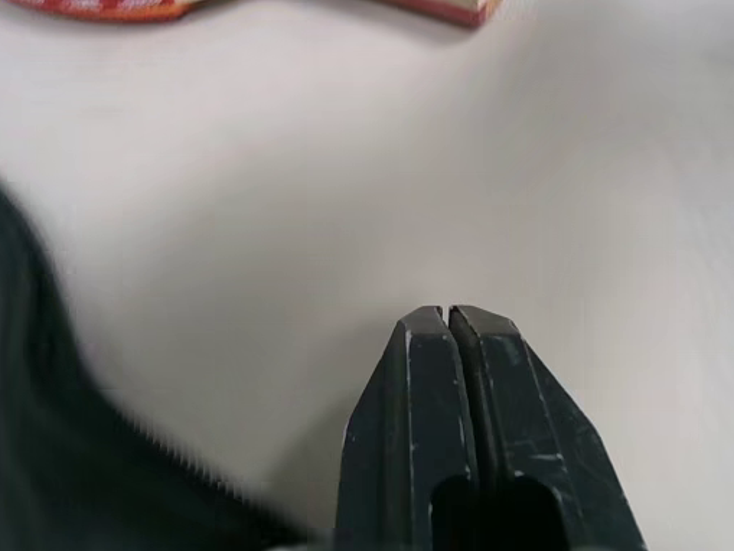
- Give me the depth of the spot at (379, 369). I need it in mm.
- 77mm
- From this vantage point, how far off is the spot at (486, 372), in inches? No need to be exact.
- 3in
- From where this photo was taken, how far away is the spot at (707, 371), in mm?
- 125mm
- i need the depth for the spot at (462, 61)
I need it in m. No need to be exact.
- 0.20m
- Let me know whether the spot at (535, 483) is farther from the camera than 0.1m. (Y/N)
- N
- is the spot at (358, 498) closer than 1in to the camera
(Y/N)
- N
